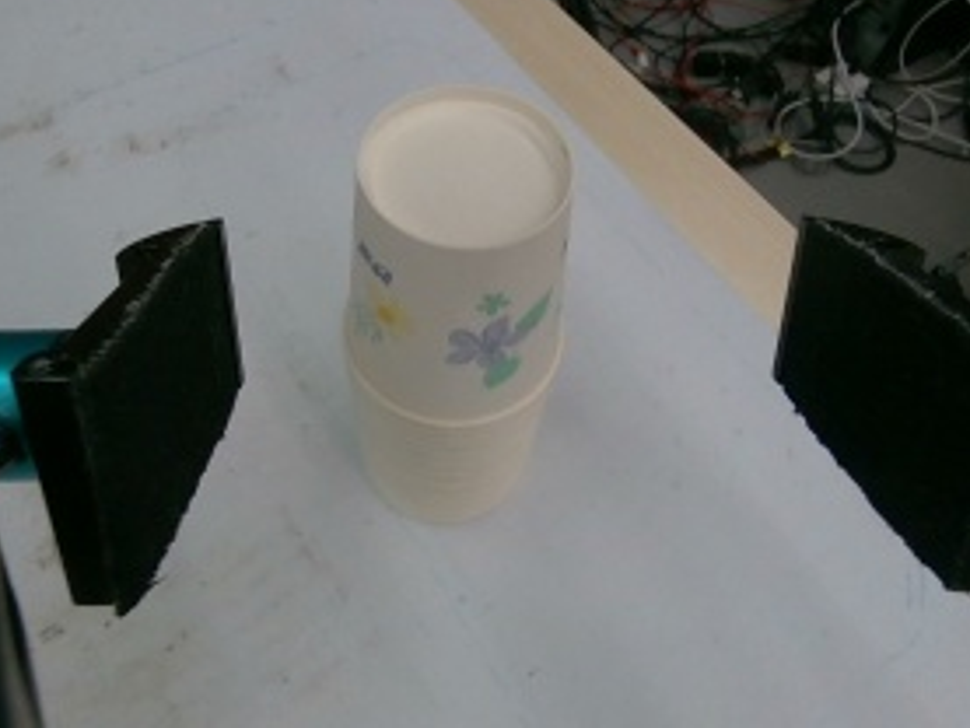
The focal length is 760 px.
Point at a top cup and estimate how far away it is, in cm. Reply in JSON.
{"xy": [467, 162], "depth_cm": 19.1}
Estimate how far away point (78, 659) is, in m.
0.289
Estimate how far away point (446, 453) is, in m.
0.253
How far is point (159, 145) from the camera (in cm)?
42.8
